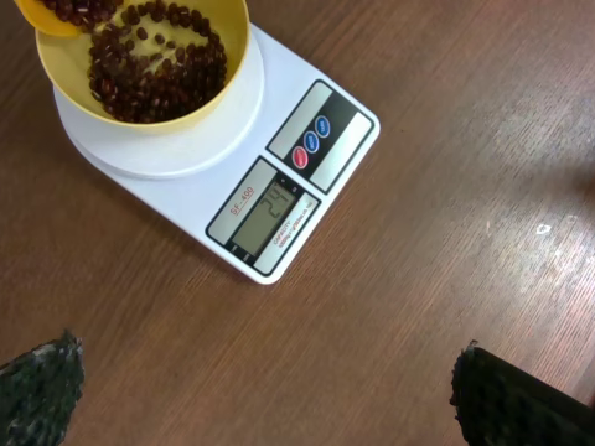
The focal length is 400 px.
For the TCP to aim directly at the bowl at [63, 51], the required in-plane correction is 4.7 in to the left and 2.4 in up.
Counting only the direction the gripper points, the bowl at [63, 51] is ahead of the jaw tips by 7.0 in.
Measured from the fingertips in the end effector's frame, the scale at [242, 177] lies 0.9 in to the left, 0.9 in down and 7.8 in forward.
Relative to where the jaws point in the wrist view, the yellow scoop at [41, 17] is 3.0 in up.
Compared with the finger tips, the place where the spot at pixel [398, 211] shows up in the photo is higher.
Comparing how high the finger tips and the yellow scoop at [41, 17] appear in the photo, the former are lower.
